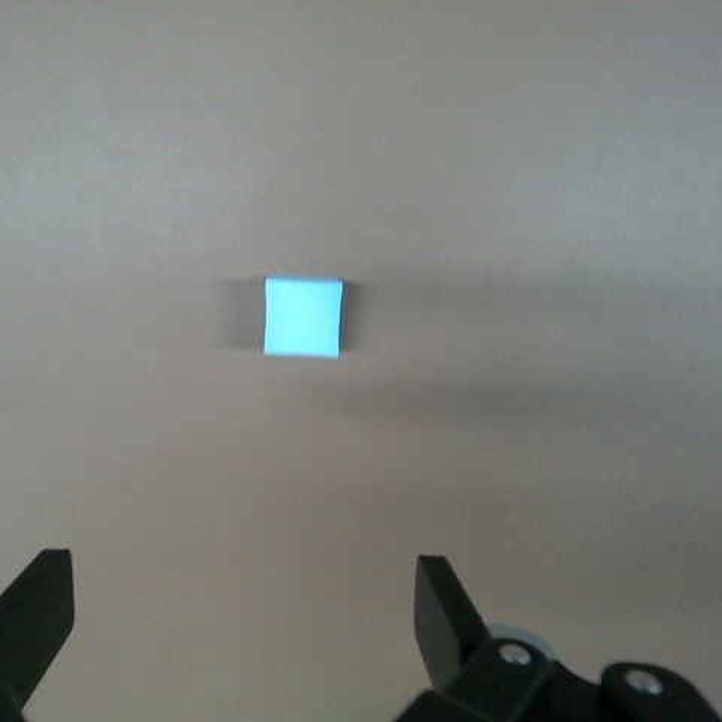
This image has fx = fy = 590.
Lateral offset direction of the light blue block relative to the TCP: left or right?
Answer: right
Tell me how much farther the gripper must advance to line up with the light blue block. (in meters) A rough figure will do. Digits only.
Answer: 0.31
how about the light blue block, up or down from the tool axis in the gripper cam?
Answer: up
